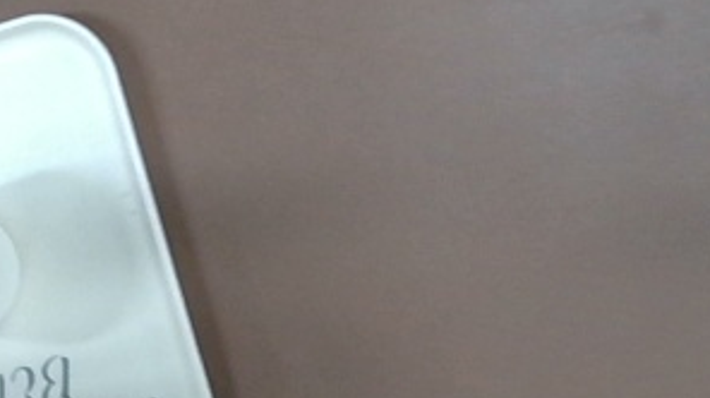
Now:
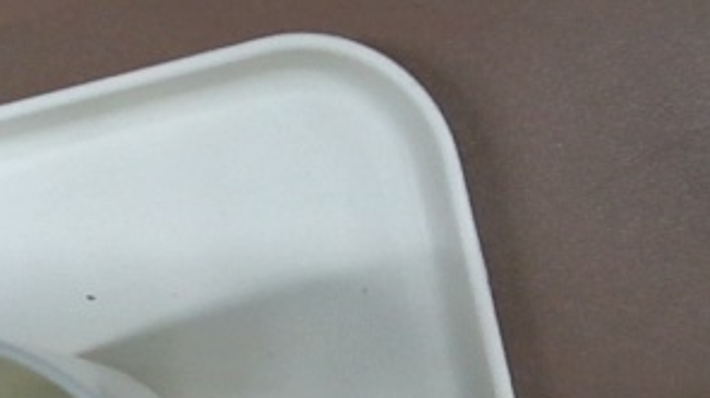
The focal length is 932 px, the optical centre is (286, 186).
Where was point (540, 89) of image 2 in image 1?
[162, 36]
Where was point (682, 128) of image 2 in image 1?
[229, 52]
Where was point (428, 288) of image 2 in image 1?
[112, 137]
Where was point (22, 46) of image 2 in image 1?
out of view
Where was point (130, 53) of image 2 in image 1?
out of view
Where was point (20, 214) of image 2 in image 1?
out of view
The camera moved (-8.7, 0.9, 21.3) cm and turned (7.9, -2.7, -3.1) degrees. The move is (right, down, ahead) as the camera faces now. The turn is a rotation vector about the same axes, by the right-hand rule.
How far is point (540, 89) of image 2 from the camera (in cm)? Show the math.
In image 1: (162, 36)
Lens distortion: small
With the camera's turn undone = (162, 36) rotated by (-7.9, 2.7, 3.1) degrees = (212, 161)
Disparity in x = 212 - 540 = -328 px
Pixels from centre = 212 - 286 = -74 px
Depth = (focal length * move right - pixels from centre * move ahead) / disparity = (932 * (-8.7) - (-74) * 21.3) / (-328) = (-8108.4 - (-1576.2)) / (-328) = -6532.2 / (-328) = 19.9 cm
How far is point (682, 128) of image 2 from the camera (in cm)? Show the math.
In image 1: (229, 52)
Lens distortion: small
With the camera's turn undone = (229, 52) rotated by (-7.9, 2.7, 3.1) degrees = (277, 180)
Disparity in x = 277 - 682 = -405 px
Pixels from centre = 277 - 286 = -9 px
Depth = (focal length * move right - pixels from centre * move ahead) / disparity = (932 * (-8.7) - (-9) * 21.3) / (-405) = (-8108.4 - (-191.7)) / (-405) = -7916.7 / (-405) = 19.5 cm
